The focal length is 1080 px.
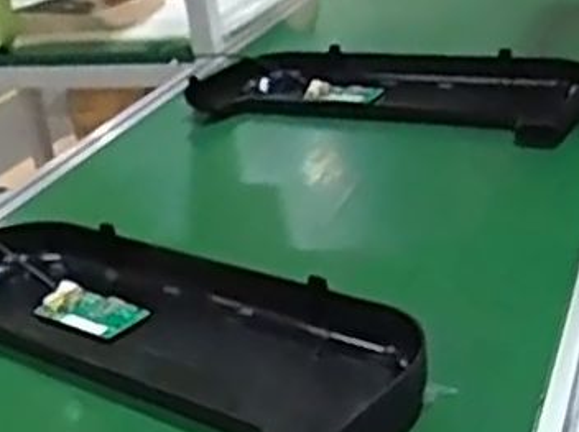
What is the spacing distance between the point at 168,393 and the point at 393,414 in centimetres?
16.5

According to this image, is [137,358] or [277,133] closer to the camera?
[137,358]

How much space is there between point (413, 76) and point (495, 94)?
0.446 feet

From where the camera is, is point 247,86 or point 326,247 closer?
point 326,247

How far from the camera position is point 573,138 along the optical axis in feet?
3.776

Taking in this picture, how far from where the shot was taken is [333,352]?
31.37 inches

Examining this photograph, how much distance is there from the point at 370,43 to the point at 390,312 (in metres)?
1.804

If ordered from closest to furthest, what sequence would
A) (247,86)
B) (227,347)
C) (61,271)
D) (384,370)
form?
(384,370)
(227,347)
(61,271)
(247,86)

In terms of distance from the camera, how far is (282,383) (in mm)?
787

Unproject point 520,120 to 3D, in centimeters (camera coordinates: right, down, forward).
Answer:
(26.1, -10.8, 121.0)

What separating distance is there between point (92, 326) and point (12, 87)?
1203mm

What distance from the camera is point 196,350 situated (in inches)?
33.00

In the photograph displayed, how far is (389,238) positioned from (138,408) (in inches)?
20.98

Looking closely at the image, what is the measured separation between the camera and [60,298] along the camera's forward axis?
928 millimetres

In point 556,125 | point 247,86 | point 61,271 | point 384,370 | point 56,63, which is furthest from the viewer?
point 56,63

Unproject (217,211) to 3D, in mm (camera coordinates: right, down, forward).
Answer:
(-79, -5, 1190)

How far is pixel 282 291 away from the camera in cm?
84.7

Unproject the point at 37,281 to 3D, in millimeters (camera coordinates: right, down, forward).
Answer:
(-224, 58, 959)

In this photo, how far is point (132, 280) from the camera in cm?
95.3

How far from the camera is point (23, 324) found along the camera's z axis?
2.876 ft

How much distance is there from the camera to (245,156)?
1398 millimetres

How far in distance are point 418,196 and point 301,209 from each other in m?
0.166

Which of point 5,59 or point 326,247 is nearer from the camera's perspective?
point 326,247
